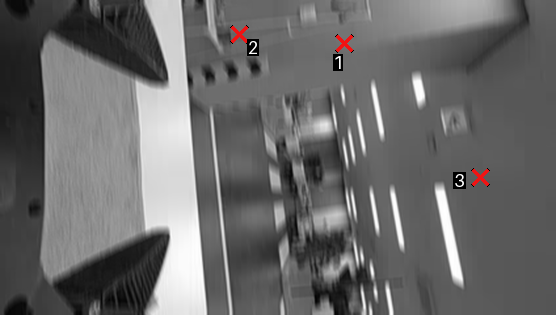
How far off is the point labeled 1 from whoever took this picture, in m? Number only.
2.16
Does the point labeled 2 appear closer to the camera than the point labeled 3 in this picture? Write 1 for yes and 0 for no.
1
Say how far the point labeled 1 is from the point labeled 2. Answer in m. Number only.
0.83
